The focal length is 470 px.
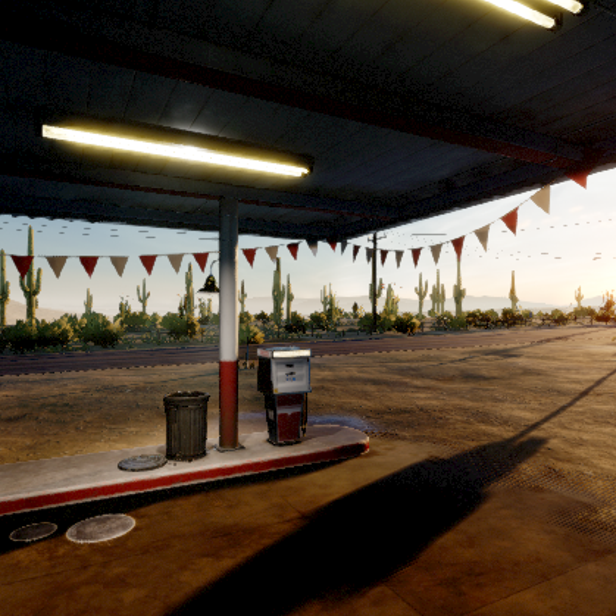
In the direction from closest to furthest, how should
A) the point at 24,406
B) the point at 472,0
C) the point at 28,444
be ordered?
the point at 472,0
the point at 28,444
the point at 24,406

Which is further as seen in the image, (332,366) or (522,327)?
(522,327)

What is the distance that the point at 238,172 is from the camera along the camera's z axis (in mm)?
6734

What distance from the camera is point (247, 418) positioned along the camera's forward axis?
401 inches

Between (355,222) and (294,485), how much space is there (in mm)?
5819

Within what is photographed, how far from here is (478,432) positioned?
29.2 feet

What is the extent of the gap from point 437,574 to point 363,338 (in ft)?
92.9

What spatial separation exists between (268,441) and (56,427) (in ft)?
15.0

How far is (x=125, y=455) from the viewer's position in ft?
23.2

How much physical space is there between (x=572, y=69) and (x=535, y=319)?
2692 inches

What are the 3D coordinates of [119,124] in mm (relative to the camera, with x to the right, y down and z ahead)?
(-1947, -1901, 4979)

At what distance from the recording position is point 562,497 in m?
5.76

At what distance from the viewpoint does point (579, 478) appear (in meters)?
6.48

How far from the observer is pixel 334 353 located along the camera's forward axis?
20.8 m

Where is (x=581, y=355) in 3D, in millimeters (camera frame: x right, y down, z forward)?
(12065, 2099, 20355)

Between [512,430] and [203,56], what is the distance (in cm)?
842

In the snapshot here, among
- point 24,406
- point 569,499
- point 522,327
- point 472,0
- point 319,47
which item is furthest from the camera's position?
point 522,327

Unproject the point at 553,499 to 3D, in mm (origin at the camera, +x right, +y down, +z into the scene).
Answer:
(3056, 2382, 5717)

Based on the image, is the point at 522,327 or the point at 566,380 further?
the point at 522,327

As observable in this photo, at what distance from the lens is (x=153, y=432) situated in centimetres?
891

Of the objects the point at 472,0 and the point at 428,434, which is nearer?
the point at 472,0

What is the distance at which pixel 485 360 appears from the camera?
18.3 meters

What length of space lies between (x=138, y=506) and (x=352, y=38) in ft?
17.7
